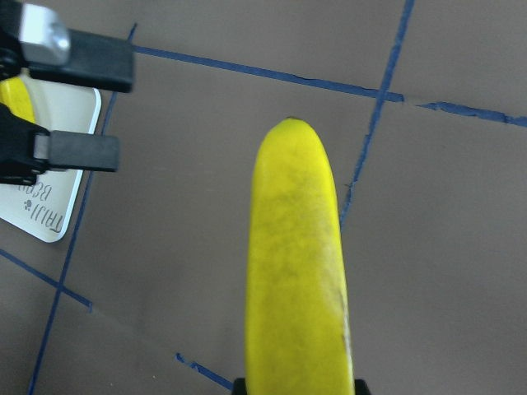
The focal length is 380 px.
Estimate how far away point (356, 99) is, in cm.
44.8
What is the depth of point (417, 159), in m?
0.417
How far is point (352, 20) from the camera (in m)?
0.456
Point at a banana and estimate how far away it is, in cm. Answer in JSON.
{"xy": [297, 328], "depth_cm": 11.6}
